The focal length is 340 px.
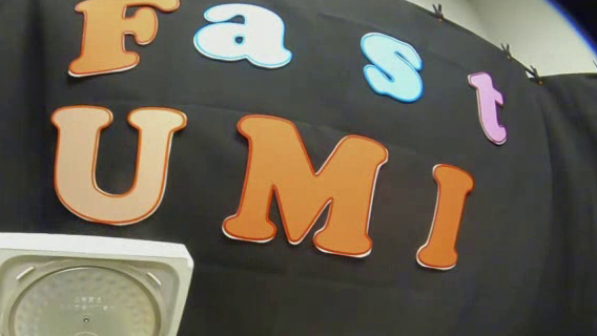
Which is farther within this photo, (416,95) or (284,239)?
(416,95)

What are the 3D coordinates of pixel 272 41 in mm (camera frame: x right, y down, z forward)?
(-30, -358, 795)

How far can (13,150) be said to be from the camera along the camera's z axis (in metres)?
0.643

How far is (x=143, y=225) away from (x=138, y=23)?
1.971 ft

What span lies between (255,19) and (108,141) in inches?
20.32

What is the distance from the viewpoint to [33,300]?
25.3 centimetres

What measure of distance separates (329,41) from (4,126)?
0.886 m

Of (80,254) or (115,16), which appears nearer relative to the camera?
(80,254)

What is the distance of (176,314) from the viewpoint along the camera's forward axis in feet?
1.152

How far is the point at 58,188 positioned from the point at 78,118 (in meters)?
0.209

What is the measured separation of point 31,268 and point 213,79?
617 mm

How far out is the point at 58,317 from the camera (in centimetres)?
27.2

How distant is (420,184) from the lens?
0.823m

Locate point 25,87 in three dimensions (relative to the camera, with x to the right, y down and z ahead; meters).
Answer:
(-0.676, -0.307, 0.674)

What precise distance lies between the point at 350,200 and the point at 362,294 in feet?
0.823

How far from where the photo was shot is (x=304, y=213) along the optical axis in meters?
0.743

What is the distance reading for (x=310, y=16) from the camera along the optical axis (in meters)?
0.838

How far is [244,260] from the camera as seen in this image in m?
0.704

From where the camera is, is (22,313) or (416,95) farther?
(416,95)

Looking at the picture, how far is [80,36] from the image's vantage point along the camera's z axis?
2.347ft

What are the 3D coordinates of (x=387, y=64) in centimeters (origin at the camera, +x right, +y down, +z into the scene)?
(26.3, -31.9, 85.2)
